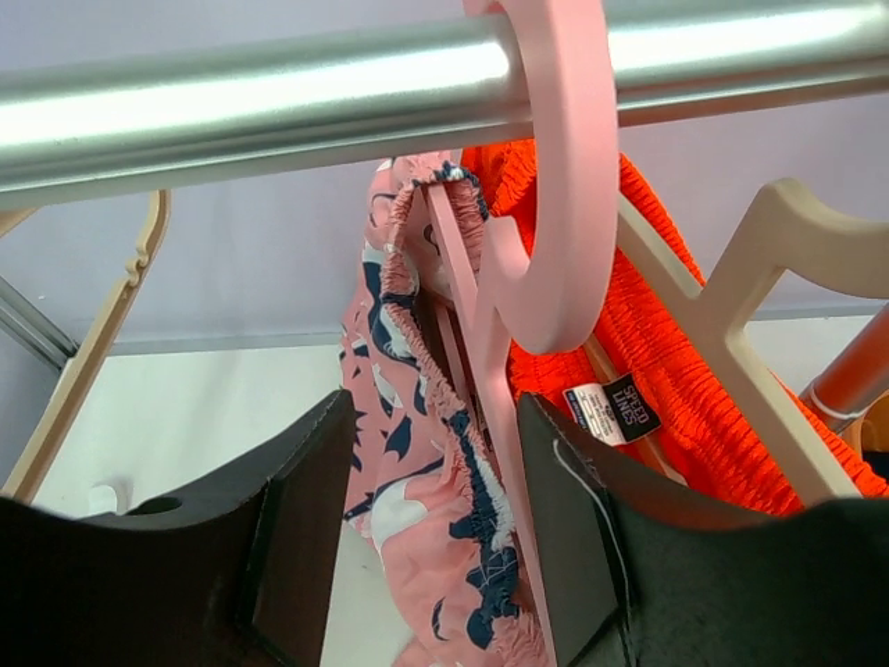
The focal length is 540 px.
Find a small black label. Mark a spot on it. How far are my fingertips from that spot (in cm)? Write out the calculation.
Where the fingertips would meet: pixel (439, 409), depth ≈ 14.9 cm
Small black label: pixel (636, 420), depth ≈ 23.9 cm
Ahead = object depth - fingertip depth = 23.9 - 14.9 = 9.0 cm
Right of the fingertips ≈ 8.6 cm
Down from the fingertips ≈ 1.7 cm
Distance = sqrt(ahead^2 + right^2 + down^2) = sqrt(9.0^2 + 8.6^2 + 1.7^2) = 12.6 cm
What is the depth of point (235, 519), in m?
0.07
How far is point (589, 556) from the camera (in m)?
0.08
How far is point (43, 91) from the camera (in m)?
0.08
